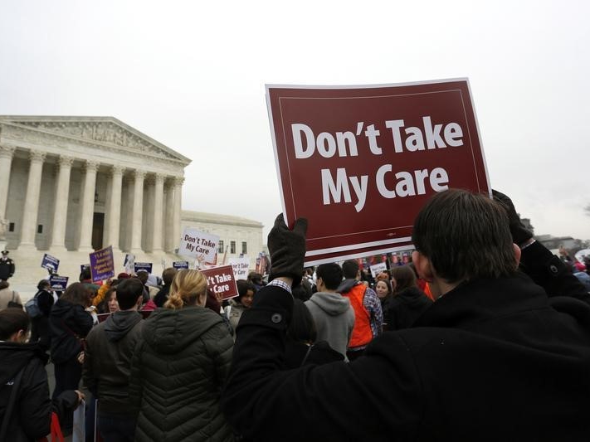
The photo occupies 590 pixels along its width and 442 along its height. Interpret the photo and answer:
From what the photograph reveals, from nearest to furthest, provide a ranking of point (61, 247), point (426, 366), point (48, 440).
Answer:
point (426, 366)
point (48, 440)
point (61, 247)

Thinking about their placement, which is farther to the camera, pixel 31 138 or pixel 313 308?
pixel 31 138

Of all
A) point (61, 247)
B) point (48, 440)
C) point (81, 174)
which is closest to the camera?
point (48, 440)

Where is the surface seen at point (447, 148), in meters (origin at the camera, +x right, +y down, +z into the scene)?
(0.94, -0.44, 2.24)

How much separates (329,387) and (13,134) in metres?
40.3

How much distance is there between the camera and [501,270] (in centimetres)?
106

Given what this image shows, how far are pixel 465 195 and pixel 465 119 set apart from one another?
1380 millimetres

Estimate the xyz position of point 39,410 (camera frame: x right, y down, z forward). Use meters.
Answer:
(-1.69, 1.25, 2.35)

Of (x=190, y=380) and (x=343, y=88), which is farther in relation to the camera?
(x=190, y=380)

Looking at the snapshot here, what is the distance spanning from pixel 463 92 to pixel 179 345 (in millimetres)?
2563

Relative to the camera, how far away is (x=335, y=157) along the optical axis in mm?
2059

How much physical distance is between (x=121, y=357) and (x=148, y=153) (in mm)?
39865

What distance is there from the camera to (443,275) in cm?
113

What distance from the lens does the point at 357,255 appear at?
2023 mm

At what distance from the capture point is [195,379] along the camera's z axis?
2581 mm

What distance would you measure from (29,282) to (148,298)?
25.3 m

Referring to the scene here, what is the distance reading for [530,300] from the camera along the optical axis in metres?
0.97

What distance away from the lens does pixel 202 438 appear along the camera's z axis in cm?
253

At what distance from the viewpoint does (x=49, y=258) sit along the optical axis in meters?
13.7

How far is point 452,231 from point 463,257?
8 centimetres

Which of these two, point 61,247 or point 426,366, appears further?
point 61,247

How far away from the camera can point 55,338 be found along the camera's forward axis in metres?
4.65

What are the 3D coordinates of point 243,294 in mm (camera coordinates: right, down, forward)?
(-732, 1050, 5132)
